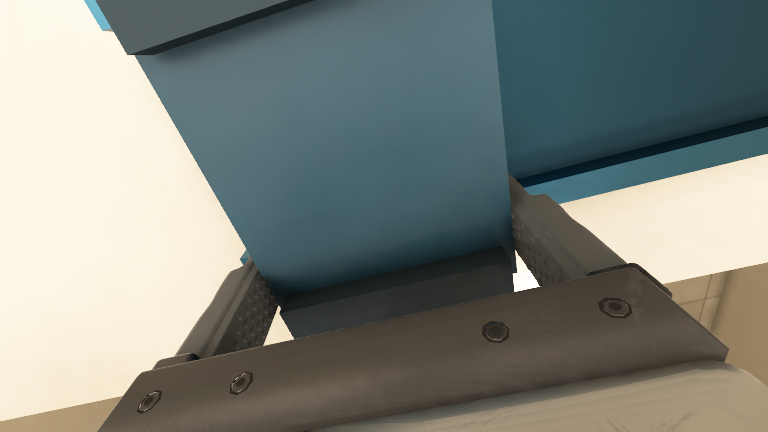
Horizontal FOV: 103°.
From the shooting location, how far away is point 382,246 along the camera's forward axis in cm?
11.9

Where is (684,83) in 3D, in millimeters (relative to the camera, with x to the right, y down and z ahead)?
(149, -66, 153)

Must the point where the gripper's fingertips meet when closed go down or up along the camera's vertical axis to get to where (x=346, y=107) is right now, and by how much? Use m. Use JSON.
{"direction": "up", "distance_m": 0.035}

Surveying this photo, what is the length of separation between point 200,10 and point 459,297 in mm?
118

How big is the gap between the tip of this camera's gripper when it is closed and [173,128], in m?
0.136

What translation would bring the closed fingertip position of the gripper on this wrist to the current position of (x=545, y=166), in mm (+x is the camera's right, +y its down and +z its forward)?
(90, -29, 19)

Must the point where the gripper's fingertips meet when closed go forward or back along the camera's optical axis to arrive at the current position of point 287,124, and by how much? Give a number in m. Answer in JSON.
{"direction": "back", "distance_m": 0.055}

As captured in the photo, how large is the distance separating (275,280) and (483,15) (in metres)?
0.116

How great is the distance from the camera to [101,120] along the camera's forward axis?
17.8cm

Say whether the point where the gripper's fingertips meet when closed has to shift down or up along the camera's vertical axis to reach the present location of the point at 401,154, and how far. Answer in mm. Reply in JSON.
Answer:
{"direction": "up", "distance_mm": 22}

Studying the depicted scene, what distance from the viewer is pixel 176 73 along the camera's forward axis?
90mm

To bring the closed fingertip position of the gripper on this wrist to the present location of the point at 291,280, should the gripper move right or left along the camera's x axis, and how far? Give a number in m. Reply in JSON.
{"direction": "left", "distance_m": 0.038}

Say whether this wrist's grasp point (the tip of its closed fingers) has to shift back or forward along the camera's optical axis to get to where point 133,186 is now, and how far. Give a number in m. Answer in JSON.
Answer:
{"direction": "forward", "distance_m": 0.044}

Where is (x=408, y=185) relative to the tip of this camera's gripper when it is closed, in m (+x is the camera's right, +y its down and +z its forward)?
(0.008, -0.012, -0.045)

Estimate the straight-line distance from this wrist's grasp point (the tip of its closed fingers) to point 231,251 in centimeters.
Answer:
13.0

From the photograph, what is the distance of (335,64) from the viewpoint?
0.296 feet

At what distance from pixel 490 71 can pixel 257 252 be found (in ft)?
0.336

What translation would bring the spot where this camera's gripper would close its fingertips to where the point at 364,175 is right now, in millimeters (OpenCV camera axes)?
(-7, -16, -47)

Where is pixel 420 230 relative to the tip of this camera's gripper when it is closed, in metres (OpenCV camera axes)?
(0.014, 0.004, -0.036)

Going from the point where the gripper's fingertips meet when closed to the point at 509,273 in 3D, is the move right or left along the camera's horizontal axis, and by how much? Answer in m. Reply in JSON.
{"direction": "right", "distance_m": 0.046}
